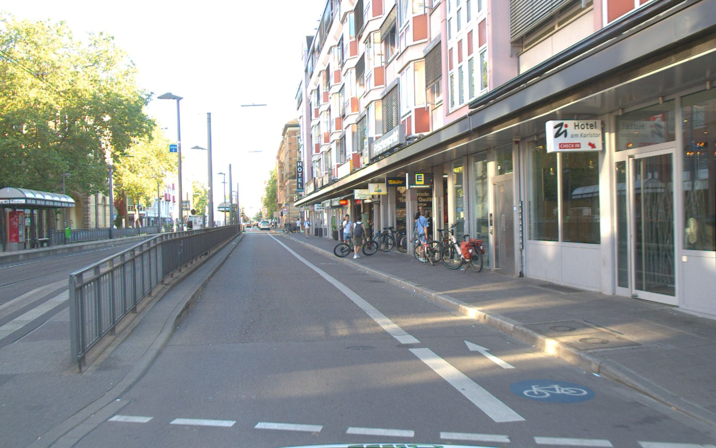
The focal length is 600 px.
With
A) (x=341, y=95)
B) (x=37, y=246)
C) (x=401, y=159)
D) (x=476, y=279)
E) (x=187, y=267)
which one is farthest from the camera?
(x=341, y=95)

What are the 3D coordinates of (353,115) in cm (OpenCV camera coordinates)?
(-60, -566, 3412)

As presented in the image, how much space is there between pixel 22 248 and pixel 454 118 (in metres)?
25.9

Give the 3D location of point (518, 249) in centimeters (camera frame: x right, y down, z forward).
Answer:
(346, 62, 1349)

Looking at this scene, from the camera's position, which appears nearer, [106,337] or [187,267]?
[106,337]

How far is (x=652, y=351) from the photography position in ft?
21.3

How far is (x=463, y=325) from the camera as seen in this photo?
29.5 feet

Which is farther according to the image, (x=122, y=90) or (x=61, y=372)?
(x=122, y=90)

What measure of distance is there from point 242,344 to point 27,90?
51280 millimetres

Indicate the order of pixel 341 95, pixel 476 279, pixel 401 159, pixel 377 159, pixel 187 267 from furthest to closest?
pixel 341 95 > pixel 377 159 > pixel 401 159 > pixel 187 267 > pixel 476 279

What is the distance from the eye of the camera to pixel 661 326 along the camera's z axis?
7662mm

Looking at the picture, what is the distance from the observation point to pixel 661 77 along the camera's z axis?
302 inches

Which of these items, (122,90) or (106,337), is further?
(122,90)

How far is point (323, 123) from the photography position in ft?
156

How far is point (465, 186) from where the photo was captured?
16822 millimetres

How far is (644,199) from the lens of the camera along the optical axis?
9.55m

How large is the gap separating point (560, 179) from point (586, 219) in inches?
42.2

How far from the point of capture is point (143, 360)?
6.81 metres

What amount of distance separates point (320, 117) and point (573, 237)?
4133 centimetres

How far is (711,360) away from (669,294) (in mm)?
3009

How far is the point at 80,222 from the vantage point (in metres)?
76.3

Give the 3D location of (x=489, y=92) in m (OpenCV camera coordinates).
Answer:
(2.84, -2.76, 13.64)

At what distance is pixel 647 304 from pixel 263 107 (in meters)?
33.0
